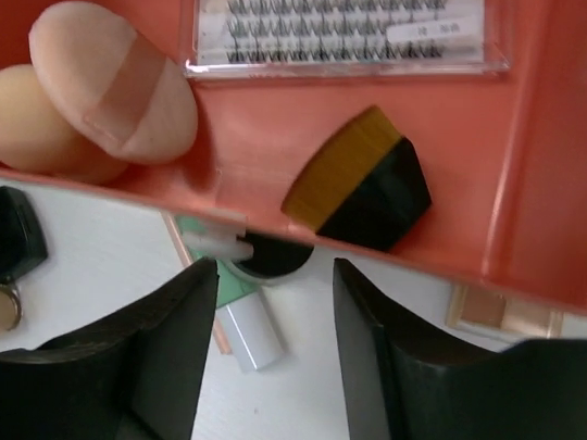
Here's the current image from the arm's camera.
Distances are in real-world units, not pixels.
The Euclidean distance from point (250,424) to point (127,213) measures 175mm.
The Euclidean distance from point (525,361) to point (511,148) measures 132mm.
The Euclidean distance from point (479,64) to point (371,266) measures 170mm.
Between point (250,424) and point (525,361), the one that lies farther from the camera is point (250,424).
